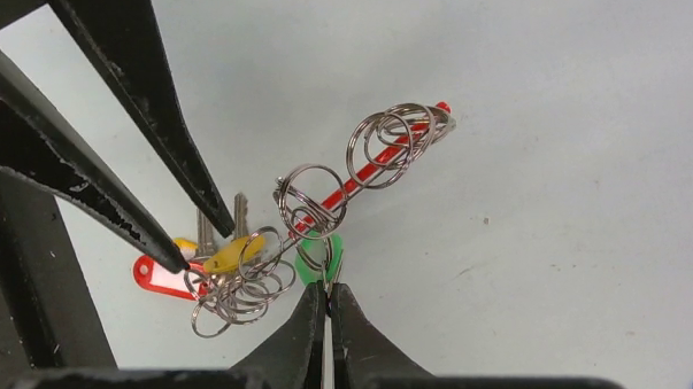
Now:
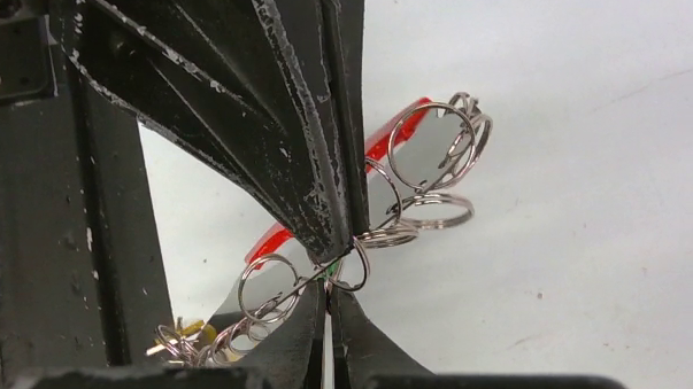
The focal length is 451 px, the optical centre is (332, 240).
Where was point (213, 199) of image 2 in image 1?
[111, 142]
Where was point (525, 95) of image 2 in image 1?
out of view
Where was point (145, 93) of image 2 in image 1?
moved
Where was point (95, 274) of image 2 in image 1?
out of view
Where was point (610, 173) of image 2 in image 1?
[567, 76]
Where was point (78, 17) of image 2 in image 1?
moved
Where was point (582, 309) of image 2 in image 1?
[529, 231]
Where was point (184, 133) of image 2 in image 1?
moved
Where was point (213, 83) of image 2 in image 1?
moved
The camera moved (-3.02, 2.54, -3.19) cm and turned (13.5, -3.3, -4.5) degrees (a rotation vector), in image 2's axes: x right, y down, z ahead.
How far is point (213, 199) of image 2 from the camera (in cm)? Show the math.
In image 1: (111, 142)
Lens distortion: small
Corrected for the turn = (111, 142) rotated by (-13.5, 3.3, 4.5) degrees = (151, 236)
Disparity in x = 151 - 213 = -62 px
Pixels from centre = 151 - 332 = -181 px
Depth = (focal length × move right - pixels from centre × move ahead) / disparity = (451 × (-3.02) - (-181) × (-3.19)) / (-62) = (-1362.02 - 577.39) / (-62) = -1939.41 / (-62) = 31.3 cm
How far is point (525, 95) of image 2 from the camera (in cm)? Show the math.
In image 1: out of view, so can't triangulate
Depth by eye ≈ 35.6 cm
